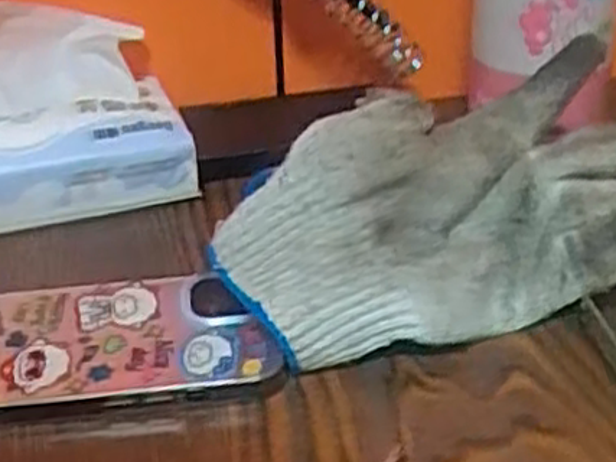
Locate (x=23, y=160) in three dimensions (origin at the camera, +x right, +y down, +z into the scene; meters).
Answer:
(-0.122, -0.030, 0.413)

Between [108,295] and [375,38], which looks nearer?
[108,295]

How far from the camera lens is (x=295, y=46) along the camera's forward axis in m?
0.51

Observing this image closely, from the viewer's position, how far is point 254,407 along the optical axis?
33.1 centimetres

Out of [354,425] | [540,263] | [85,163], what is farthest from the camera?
[85,163]

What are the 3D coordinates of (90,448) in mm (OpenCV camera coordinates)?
(-74, 74, 325)

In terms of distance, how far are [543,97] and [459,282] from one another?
87 mm

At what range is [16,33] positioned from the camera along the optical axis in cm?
44.2

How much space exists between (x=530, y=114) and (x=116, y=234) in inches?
7.87

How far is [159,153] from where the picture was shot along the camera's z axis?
1.413 ft

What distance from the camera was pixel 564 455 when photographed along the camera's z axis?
1.009 ft

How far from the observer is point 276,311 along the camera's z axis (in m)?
0.33

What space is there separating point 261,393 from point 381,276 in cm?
5.8

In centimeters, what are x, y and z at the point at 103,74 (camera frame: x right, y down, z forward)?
(-9.4, -7.2, 44.1)

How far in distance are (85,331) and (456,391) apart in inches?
5.36

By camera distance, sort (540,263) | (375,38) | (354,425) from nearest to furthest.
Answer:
1. (354,425)
2. (540,263)
3. (375,38)

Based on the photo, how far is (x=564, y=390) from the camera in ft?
1.10

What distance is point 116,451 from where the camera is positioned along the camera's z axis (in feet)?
1.06

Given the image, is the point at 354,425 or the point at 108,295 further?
the point at 108,295

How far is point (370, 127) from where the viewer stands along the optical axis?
34.9 cm

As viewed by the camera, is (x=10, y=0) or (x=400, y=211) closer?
(x=400, y=211)

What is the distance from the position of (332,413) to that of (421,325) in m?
0.04

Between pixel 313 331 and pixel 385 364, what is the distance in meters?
0.03
